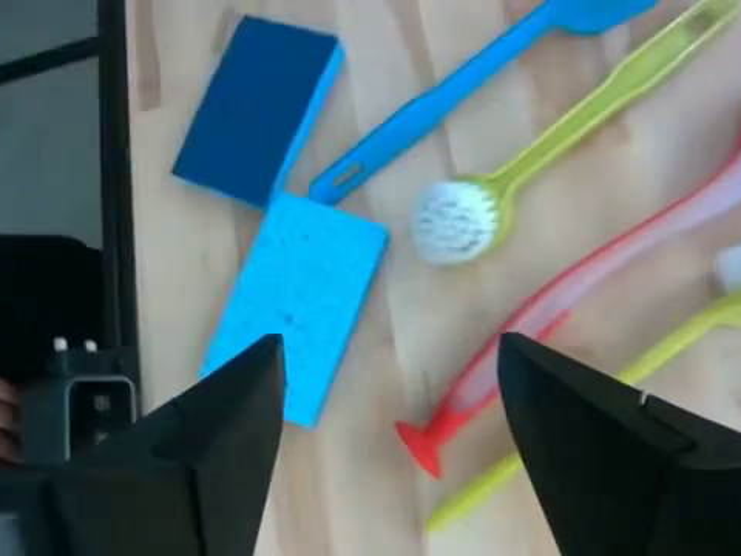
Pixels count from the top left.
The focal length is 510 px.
Measured against the claw, the light blue sponge at pixel <297, 315> lies left.
Measured against the claw, the darker blue sponge at pixel <257, 107> lies left.
The gripper, to aim squarely at the darker blue sponge at pixel <257, 107>, must move in the image up.
